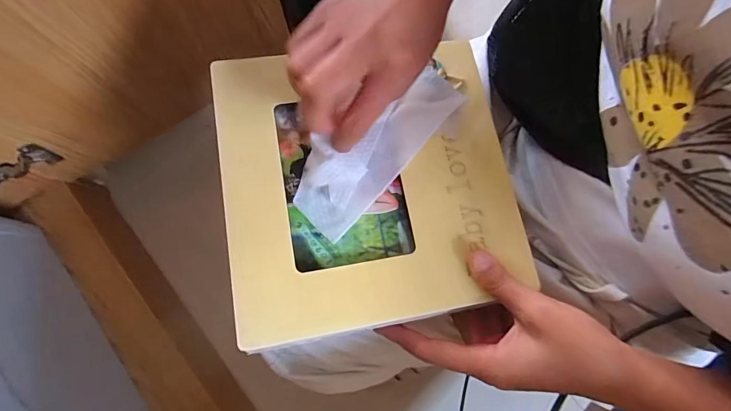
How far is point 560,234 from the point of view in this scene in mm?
303

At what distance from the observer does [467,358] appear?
252mm

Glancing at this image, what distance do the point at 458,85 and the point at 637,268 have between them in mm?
185

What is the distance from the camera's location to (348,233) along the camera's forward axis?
0.28m

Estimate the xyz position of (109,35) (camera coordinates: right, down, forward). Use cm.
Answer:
(-27.0, -18.0, 42.3)

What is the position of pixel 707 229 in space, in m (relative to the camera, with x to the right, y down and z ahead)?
(0.160, 0.011, 0.185)

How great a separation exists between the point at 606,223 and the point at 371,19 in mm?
214

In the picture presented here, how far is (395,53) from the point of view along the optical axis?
22.2cm

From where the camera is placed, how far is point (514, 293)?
0.25 meters

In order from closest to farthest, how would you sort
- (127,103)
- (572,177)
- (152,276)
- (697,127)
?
(697,127) < (572,177) < (127,103) < (152,276)

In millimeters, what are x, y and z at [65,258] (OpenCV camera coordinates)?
(-410, 72, 559)

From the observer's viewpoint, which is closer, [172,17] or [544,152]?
[544,152]

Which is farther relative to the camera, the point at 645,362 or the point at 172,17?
the point at 172,17

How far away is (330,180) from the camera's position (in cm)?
26.8

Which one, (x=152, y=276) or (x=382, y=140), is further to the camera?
(x=152, y=276)

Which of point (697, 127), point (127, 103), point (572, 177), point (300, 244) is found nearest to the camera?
point (697, 127)

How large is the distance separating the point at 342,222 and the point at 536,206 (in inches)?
6.26

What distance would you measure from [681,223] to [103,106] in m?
0.59

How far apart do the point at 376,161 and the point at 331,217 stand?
0.167ft

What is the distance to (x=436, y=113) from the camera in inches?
11.29

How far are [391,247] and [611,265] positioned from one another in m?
0.16

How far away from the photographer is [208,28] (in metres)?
0.49

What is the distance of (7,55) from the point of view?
381 mm
